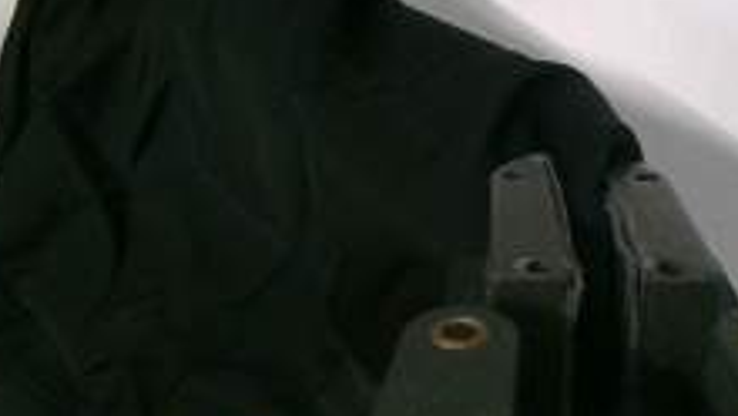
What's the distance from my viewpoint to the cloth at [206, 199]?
The camera is separated from the cloth at [206, 199] by 211mm.

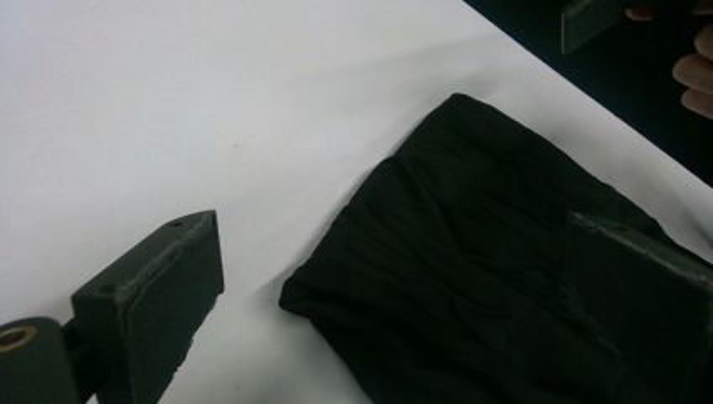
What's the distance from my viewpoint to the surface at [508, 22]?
The camera is separated from the surface at [508, 22] by 441mm.

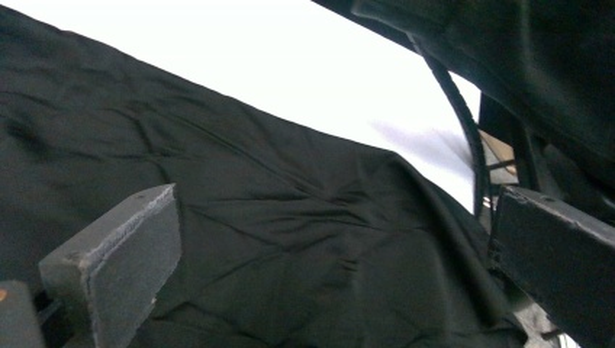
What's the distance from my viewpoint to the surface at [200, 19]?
The camera is separated from the surface at [200, 19] by 274mm.

